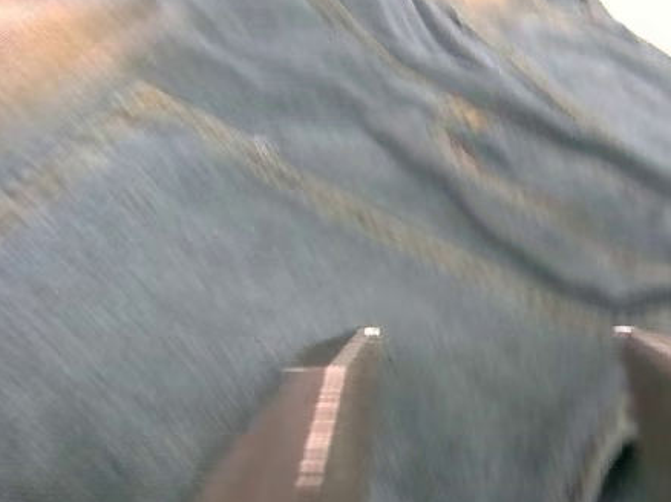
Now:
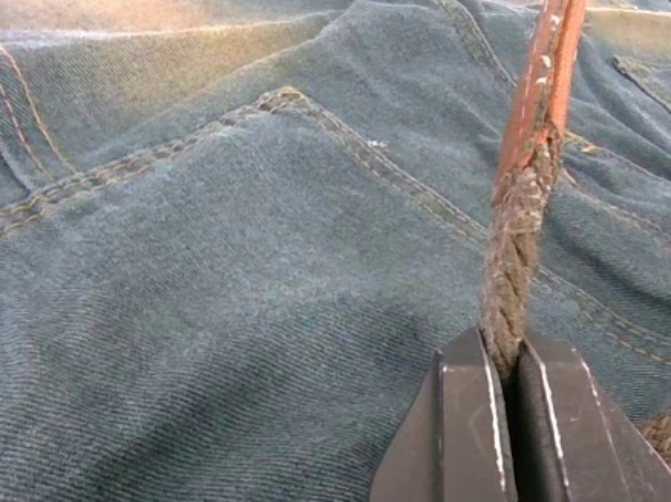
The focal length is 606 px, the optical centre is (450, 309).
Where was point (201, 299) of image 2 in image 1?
[151, 372]
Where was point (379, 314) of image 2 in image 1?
hidden
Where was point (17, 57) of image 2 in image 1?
out of view
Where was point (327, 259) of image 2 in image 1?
[265, 292]
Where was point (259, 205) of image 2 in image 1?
[167, 241]
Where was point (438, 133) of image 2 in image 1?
[323, 122]
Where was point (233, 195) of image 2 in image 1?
[132, 233]
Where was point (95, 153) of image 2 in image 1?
out of view
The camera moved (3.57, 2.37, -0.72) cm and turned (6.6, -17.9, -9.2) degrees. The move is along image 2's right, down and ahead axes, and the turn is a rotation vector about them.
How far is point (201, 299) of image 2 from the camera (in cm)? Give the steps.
Match in image 1: (151, 372)
Lens distortion: small
Corrected for the turn = (151, 372) rotated by (-6.6, 17.9, 9.2) degrees = (347, 404)
Disparity in x = 347 − 201 = 146 px
Pixels from centre = 347 − 450 = -103 px
Depth = (focal length × move right − pixels from centre × move ahead) / disparity = (606 × 3.57 − (-103) × (-0.72)) / 146 = (2163.42 − 74.16) / 146 = 2089.26 / 146 = 14.3 cm
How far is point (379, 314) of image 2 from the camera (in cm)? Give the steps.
Match in image 1: hidden, so can't triangulate
Estimated depth ≈ 15.4 cm
